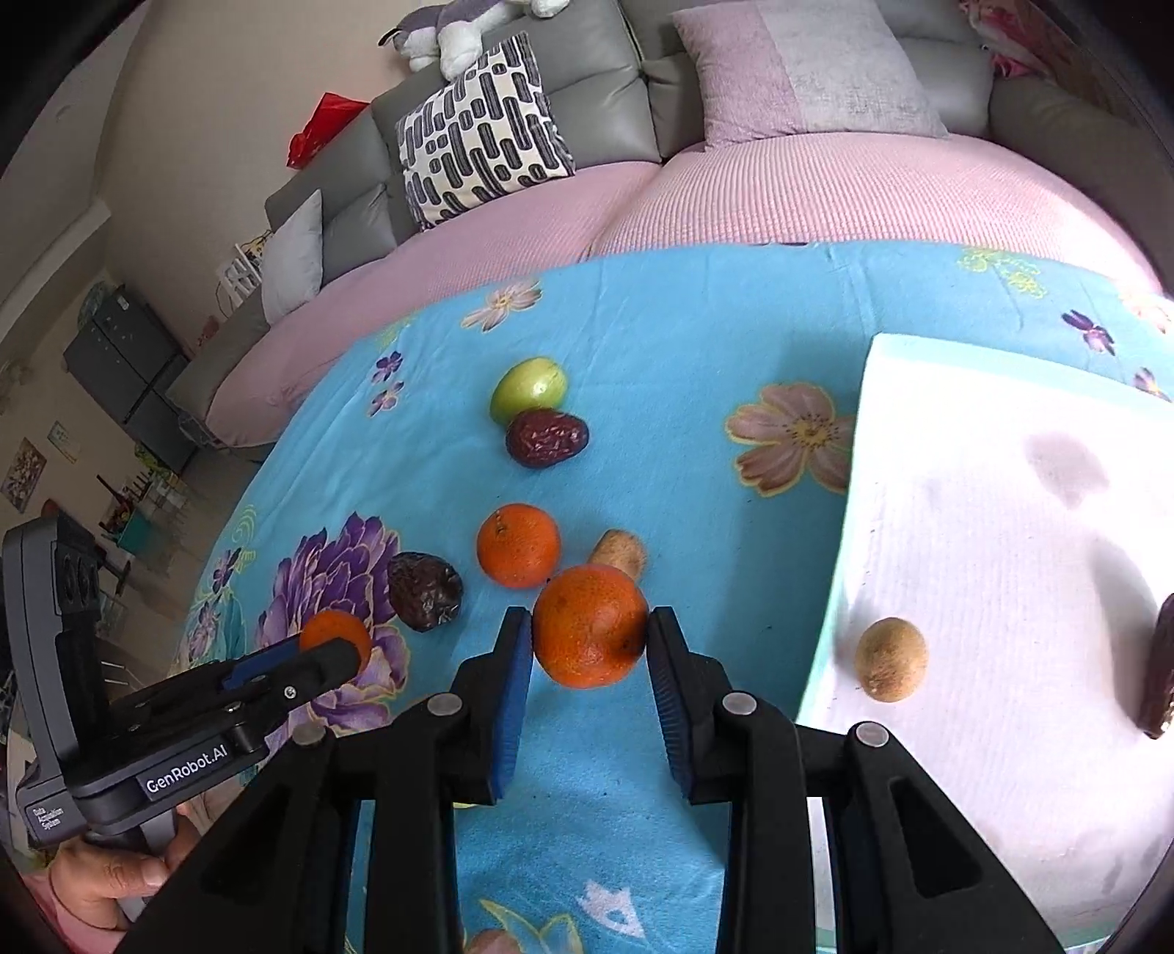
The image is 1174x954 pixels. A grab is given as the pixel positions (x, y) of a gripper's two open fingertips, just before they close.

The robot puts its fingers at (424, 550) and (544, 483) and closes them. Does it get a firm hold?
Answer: No

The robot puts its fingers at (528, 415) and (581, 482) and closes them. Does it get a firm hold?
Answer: No

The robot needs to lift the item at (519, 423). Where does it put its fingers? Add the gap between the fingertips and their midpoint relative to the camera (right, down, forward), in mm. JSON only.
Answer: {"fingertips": [[493, 475], [613, 414]], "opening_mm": 75, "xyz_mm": [-18, -33, 244]}

